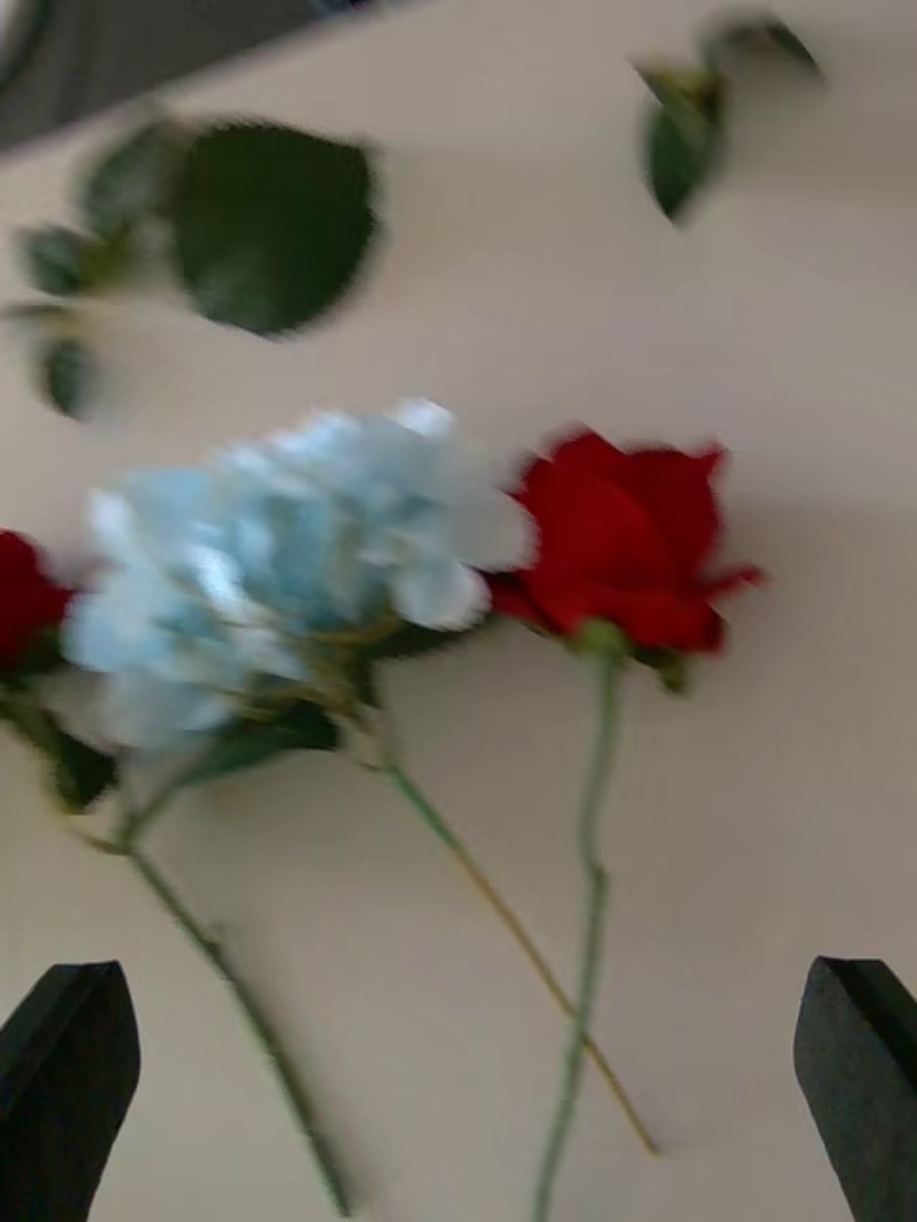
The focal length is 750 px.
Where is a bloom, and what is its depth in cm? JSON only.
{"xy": [191, 600], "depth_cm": 23.8}
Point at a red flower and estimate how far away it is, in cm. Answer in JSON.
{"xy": [640, 545], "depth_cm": 20.9}
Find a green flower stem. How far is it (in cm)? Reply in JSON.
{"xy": [597, 881], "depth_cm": 27.1}
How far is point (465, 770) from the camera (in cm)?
28.8
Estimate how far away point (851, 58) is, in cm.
28.0
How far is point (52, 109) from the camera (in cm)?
138.9
